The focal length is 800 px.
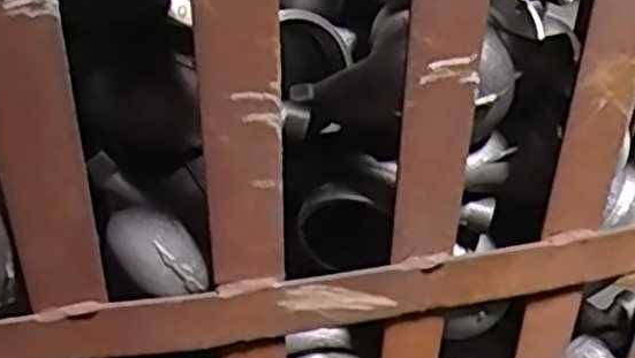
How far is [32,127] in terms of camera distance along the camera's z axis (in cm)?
37.4

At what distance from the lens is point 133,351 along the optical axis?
1.521ft

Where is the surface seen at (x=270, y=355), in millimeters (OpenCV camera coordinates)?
(-29, 108, 496)

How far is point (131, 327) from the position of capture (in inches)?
17.90

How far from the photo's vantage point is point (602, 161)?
47.7 centimetres

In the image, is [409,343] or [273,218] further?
[409,343]

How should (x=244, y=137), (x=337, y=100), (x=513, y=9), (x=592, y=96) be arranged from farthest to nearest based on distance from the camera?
(x=513, y=9) > (x=337, y=100) > (x=592, y=96) > (x=244, y=137)

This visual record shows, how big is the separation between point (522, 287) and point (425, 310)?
0.209ft

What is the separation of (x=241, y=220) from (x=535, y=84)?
0.19 metres

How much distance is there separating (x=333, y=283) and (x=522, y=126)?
0.487 feet

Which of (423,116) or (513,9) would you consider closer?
(423,116)

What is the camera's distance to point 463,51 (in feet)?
1.33

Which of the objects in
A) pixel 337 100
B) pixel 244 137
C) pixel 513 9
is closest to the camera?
pixel 244 137

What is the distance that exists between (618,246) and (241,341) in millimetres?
247

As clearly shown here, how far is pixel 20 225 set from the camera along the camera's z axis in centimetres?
39.8

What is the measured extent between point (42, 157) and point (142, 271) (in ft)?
0.32

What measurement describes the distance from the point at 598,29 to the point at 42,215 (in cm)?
29.9

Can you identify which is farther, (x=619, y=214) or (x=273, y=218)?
(x=619, y=214)

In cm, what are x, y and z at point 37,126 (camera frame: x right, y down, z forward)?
(-13.3, -2.5, 37.4)

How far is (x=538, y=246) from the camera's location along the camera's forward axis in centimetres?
50.4

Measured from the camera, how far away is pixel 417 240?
0.48 metres

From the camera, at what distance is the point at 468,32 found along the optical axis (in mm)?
399

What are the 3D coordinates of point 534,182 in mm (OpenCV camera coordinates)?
(135, 2, 513)
